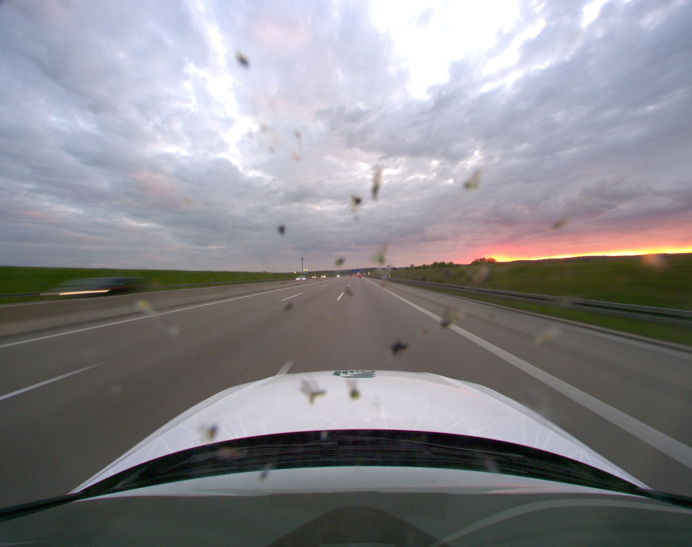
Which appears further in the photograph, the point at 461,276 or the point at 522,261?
the point at 461,276

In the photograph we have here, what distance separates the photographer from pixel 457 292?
55.4ft

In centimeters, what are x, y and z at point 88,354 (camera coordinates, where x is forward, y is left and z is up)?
(521, 528, -164)

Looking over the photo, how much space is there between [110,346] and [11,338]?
3.66 m

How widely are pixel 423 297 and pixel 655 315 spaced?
10.6 meters

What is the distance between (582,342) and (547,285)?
846 cm

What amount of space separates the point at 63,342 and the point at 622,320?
1490cm

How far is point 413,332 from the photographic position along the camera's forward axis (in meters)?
6.57

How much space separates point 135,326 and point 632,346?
1248cm

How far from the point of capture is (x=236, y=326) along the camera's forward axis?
7.77 m

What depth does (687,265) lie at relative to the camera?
8041mm

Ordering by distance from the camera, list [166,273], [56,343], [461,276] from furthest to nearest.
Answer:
[166,273]
[461,276]
[56,343]

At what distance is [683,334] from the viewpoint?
17.5 feet

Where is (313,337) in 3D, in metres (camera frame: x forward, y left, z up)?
(6.24, 0.89, -1.55)

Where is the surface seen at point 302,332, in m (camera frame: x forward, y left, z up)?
(6.75, 1.27, -1.55)

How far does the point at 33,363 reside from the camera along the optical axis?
185 inches

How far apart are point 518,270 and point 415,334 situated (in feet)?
43.5

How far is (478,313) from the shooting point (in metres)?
9.21

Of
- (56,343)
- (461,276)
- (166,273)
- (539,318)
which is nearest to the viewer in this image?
(56,343)

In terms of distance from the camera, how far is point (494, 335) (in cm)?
603

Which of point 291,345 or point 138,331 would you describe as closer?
point 291,345

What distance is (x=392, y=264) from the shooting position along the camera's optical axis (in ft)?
204

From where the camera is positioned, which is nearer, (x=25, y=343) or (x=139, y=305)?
(x=25, y=343)
